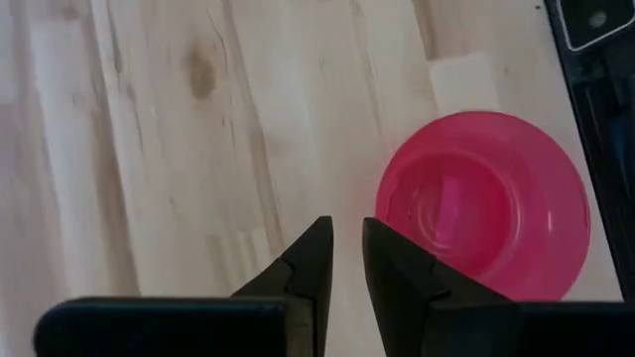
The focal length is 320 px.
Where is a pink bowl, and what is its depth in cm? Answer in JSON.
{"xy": [481, 194], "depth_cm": 21.7}
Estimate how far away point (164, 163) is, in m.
0.220
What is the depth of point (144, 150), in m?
0.220
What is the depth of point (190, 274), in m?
0.214
